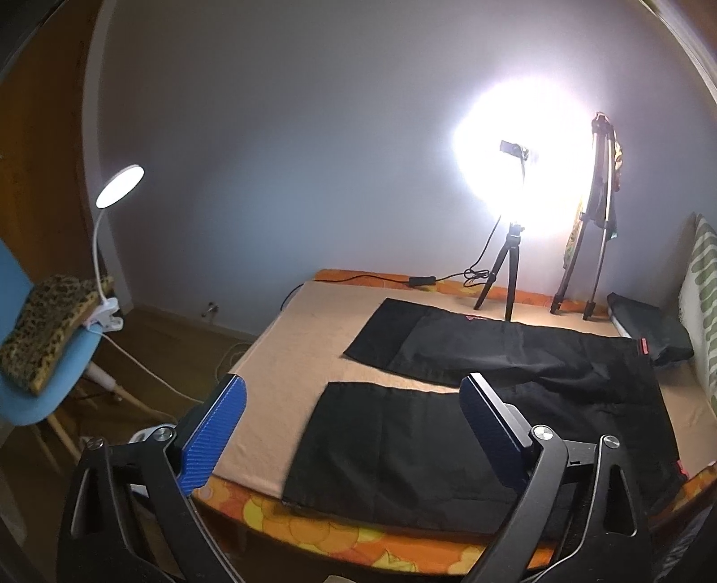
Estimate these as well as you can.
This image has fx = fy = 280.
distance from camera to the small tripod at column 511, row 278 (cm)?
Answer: approximately 48.7 cm
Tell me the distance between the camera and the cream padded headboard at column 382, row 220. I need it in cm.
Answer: I don't see any cream padded headboard in this image.
